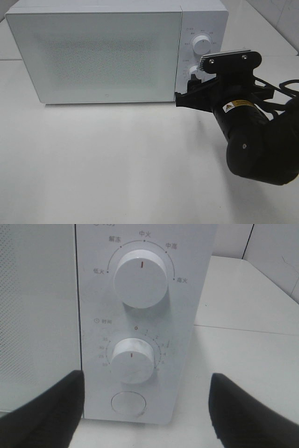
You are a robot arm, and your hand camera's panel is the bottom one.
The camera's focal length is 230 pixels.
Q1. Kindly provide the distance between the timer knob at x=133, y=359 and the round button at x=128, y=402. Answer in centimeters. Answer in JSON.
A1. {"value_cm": 7.2}

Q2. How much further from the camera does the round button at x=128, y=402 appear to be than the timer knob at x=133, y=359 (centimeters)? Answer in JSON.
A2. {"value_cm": 5.0}

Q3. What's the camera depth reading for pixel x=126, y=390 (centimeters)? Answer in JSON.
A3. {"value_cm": 23.1}

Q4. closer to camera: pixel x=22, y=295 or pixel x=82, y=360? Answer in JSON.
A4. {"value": "pixel x=22, y=295"}

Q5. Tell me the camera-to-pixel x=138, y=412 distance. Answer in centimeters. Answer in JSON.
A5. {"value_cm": 24.9}

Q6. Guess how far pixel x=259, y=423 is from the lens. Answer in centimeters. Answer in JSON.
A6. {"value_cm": 7.7}

